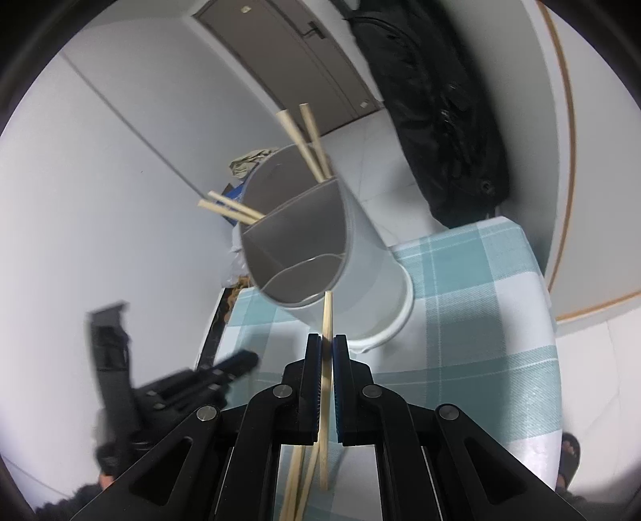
real distance point <317, 253> to point <440, 296>:
13 cm.
point <344, 241> depth (from camera):
21 cm.
Distance (point <427, 398>, point <344, 241>):
15 cm.
